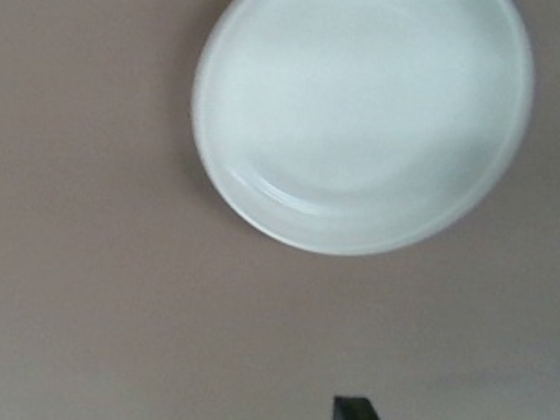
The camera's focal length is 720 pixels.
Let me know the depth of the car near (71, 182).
Car not found.
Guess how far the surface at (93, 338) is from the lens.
505 millimetres.
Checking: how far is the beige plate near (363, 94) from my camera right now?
445 millimetres.
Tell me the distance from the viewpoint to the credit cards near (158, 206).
Not in the image.
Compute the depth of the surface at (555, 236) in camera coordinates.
523 millimetres.
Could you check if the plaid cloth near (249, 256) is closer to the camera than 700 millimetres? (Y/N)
Plaid cloth not found.
